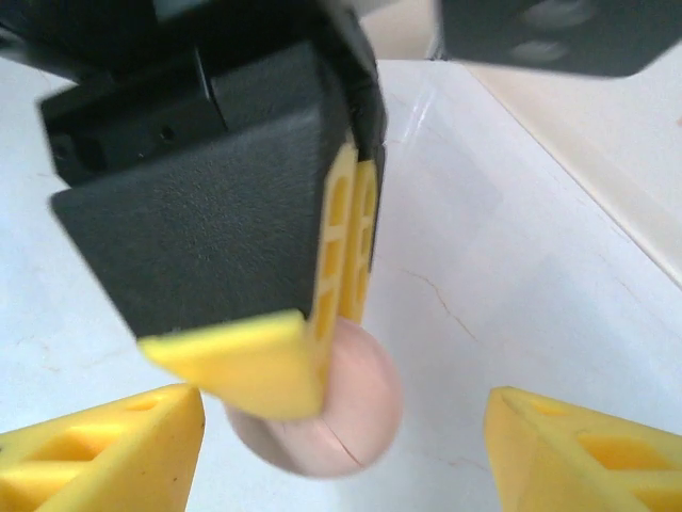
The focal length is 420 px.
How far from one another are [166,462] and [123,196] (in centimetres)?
4.9

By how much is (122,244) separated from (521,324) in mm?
374

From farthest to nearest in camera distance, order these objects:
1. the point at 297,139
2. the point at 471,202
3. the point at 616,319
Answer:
the point at 471,202, the point at 616,319, the point at 297,139

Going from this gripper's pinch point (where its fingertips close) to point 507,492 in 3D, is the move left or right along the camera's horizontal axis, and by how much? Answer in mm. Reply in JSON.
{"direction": "right", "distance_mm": 32}

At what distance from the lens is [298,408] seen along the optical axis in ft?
0.294

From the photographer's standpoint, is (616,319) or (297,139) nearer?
(297,139)

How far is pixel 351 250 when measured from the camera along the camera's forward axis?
0.111m

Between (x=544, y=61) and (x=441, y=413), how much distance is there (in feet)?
0.934

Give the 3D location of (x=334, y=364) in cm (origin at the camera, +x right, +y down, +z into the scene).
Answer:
(-0.1, 2.5, 9.5)

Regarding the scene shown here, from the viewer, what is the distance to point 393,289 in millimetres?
374

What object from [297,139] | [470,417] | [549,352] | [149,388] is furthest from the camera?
[549,352]

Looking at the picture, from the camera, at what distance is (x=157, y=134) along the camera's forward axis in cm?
8.1

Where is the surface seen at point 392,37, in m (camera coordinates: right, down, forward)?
(0.096, -0.375, 0.719)

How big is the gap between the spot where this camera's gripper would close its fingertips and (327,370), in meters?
0.009

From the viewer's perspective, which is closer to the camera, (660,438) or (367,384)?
(660,438)

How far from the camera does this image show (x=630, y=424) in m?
0.072

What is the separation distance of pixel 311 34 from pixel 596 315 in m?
0.432

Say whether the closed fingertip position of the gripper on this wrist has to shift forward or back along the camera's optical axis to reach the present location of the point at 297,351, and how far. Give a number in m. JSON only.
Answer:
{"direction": "back", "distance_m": 0.020}

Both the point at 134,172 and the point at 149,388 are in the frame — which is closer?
the point at 134,172

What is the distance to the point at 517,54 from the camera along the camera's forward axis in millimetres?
74

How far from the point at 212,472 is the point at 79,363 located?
0.383 ft

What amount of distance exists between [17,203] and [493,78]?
66.5 cm

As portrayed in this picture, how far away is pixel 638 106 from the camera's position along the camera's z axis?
0.492 m

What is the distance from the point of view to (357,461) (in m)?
0.101

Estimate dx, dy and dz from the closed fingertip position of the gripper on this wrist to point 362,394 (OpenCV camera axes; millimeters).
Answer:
(4, -2, 3)

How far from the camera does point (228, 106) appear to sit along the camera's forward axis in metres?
0.075

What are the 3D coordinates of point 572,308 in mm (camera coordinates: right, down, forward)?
(230, 53, 406)
